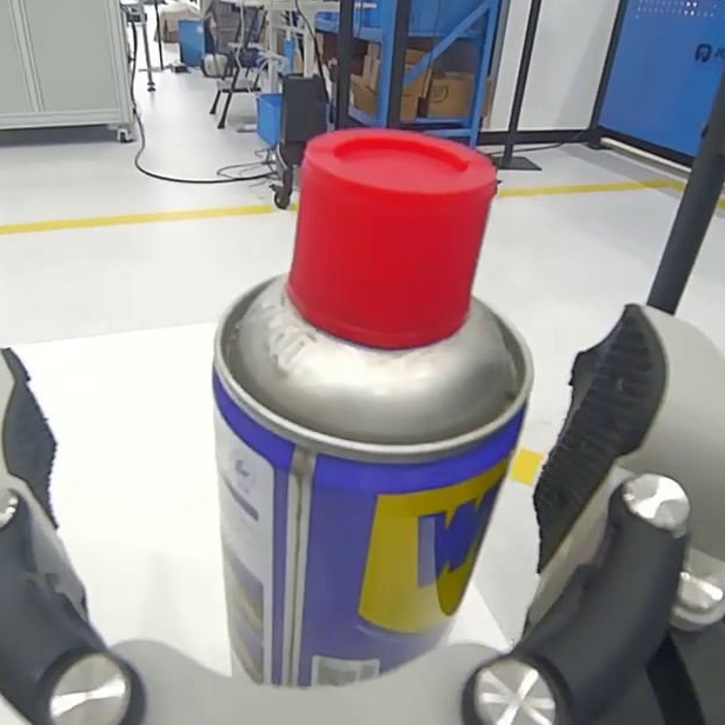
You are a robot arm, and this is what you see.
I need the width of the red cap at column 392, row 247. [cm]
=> 3.2 cm
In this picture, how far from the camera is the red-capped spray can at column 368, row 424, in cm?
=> 9.3 cm
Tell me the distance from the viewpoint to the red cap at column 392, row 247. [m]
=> 0.089 m
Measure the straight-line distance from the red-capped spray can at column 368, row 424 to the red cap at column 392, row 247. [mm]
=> 29 mm
